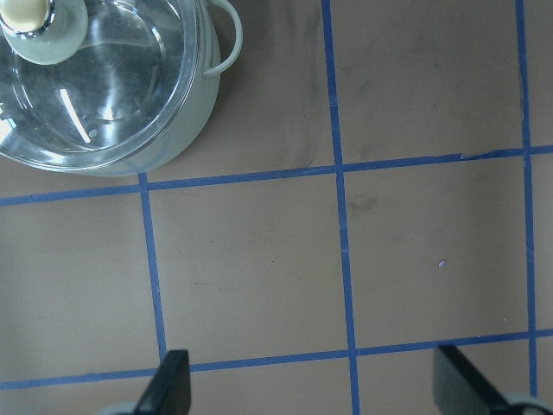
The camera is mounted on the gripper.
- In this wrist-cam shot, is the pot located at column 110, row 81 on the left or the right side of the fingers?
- Left.
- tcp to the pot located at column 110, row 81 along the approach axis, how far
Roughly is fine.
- 28 cm.
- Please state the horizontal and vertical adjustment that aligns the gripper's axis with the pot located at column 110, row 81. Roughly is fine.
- Left: 19 cm, up: 17 cm.
